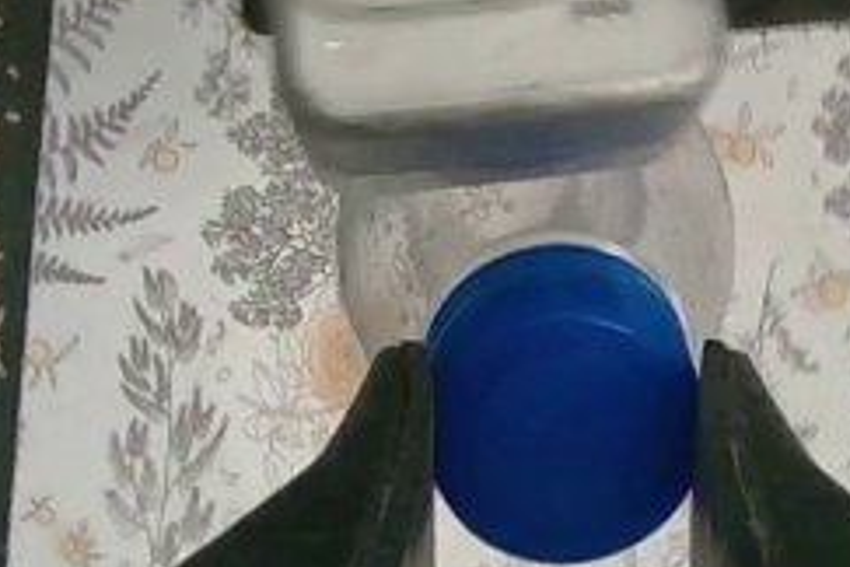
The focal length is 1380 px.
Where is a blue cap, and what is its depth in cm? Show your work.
Pixel: (564, 369)
Edges: (561, 246), (561, 561)
Apparent span = 561 - 246 = 315 px
True span ~ 3.3 cm
Distance = focal length * true span / apparent span = 1380 * 3.3 / 315 = 14.5 cm
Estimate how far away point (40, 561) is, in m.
0.436
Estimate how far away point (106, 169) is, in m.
0.436
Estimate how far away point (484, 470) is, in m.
0.140
